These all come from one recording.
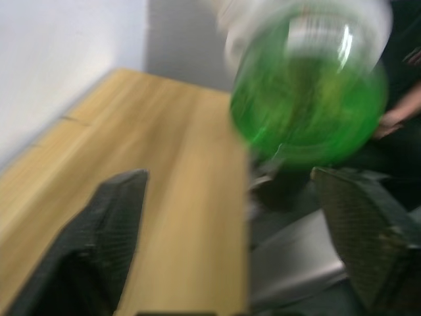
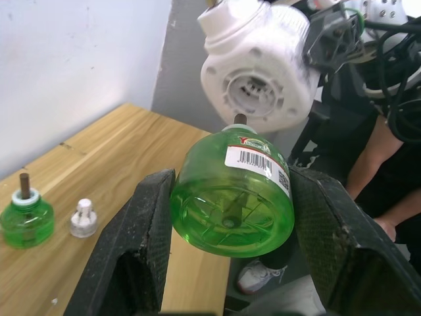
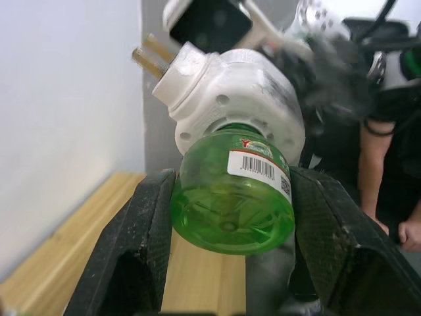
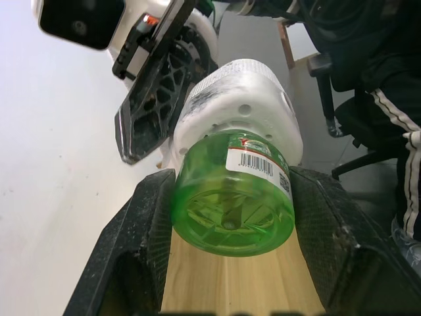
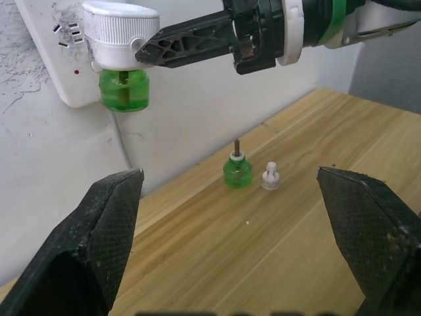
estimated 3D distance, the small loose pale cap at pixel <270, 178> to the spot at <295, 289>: 15.0 centimeters
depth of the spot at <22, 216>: 32.7 centimeters
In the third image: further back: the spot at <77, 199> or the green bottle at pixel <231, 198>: the spot at <77, 199>
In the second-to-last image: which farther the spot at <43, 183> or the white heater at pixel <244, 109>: the spot at <43, 183>
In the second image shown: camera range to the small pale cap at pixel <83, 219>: 26.9 centimeters
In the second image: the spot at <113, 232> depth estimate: 6.4 centimeters
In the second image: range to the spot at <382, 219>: 86.7 centimeters
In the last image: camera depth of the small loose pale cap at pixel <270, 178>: 37.4 centimeters
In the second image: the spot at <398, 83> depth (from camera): 27.1 centimeters
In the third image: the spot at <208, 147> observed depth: 8.9 centimeters
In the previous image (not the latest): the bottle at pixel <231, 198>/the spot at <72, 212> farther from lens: the spot at <72, 212>
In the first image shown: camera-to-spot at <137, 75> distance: 56.8 centimeters
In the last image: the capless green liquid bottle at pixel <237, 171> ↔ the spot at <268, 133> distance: 15.1 centimeters
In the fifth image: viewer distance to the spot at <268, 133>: 49.9 centimeters
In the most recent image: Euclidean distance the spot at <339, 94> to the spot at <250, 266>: 48.0 centimeters
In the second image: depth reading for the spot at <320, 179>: 7.8 centimeters
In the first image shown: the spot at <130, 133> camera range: 40.0 centimeters
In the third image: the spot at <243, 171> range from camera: 7.6 centimeters
